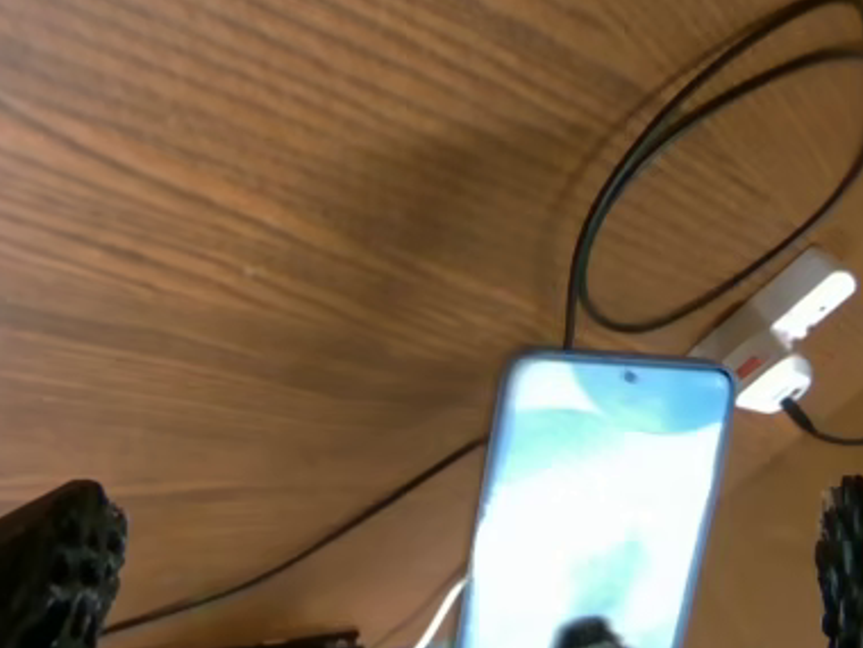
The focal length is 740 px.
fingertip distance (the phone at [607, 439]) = 124 mm
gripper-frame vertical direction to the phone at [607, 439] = down
